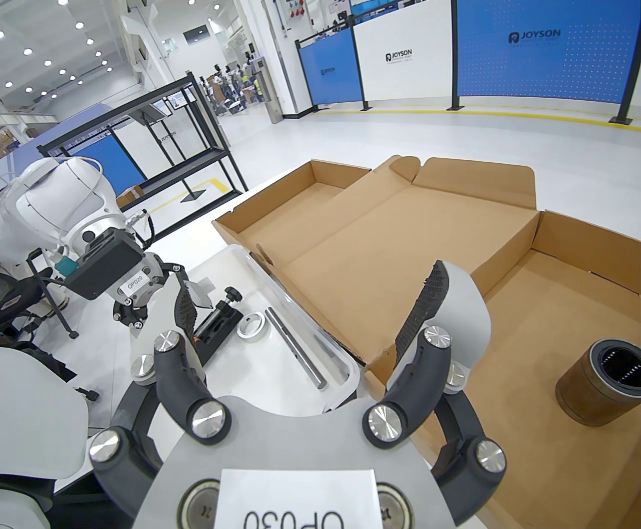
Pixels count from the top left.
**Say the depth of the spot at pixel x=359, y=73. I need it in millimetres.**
It's 3151 mm away.

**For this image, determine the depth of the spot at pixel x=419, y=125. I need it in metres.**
The depth is 2.401 m.

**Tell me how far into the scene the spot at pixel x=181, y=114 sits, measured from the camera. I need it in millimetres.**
3179 mm or so.

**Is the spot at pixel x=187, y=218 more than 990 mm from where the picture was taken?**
yes

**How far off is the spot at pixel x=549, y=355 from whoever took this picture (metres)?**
The camera is 0.238 m from the spot at pixel x=549, y=355.

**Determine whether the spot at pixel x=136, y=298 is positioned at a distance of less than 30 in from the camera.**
yes

